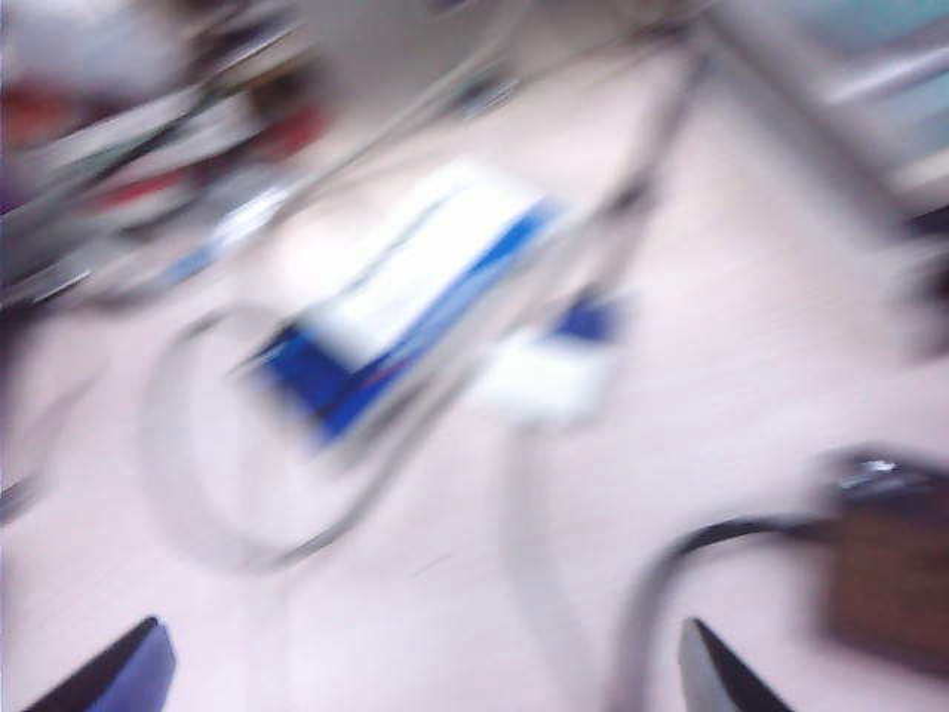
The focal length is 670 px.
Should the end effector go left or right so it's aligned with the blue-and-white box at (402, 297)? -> left
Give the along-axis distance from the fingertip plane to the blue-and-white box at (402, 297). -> 28.9 centimeters
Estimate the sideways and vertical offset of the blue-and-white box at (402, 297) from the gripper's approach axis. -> left 4.2 centimeters, down 7.7 centimeters
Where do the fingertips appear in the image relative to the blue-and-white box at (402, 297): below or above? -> below
